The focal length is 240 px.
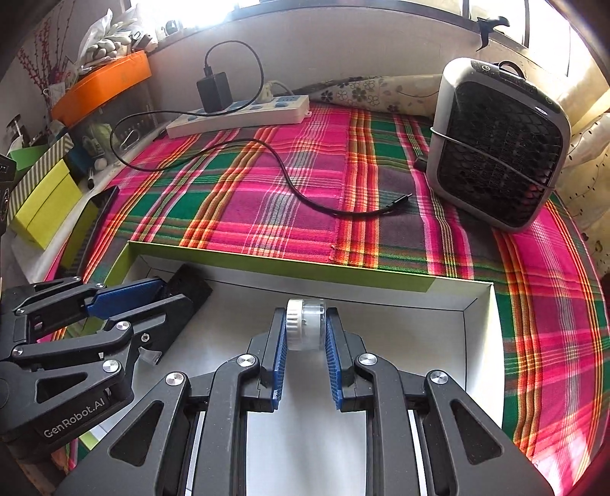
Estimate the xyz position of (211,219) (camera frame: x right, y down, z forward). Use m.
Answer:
(-0.079, -0.031, 0.190)

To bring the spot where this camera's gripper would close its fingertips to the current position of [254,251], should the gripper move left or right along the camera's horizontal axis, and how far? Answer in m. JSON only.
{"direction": "left", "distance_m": 0.036}

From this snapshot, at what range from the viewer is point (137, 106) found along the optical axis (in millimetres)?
347

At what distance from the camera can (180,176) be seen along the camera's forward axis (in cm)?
24.6

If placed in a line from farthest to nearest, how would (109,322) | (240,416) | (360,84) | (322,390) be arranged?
1. (360,84)
2. (322,390)
3. (109,322)
4. (240,416)

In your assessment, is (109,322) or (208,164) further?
(208,164)

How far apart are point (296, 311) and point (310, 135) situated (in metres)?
0.242

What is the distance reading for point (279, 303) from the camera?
13.8cm

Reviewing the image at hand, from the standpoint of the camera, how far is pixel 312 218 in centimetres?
17.9

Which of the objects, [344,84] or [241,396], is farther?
[344,84]

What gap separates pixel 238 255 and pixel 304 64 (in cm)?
39.3

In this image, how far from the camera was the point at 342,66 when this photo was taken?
30.6 cm

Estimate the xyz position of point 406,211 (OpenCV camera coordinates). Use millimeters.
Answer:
(84, -37, 176)

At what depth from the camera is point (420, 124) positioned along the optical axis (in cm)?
28.4

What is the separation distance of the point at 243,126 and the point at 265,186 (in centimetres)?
17.9

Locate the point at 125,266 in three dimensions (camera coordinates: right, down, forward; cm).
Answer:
(-13.2, 0.8, 13.8)

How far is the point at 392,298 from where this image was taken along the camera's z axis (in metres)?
0.125

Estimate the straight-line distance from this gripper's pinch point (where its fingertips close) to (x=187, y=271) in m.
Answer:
0.081

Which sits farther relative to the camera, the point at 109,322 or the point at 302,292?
the point at 302,292

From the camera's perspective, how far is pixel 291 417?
0.328 ft

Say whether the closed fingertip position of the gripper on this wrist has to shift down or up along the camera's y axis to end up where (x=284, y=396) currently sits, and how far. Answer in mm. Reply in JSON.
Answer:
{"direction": "down", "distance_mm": 37}

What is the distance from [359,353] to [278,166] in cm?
20.0

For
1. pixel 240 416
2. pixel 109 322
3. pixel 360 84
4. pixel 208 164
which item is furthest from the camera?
pixel 360 84

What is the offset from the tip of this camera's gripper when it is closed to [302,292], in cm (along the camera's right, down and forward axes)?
(-0.2, -1.5, 0.8)

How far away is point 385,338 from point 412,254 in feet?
0.214

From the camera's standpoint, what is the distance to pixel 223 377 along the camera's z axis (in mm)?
68
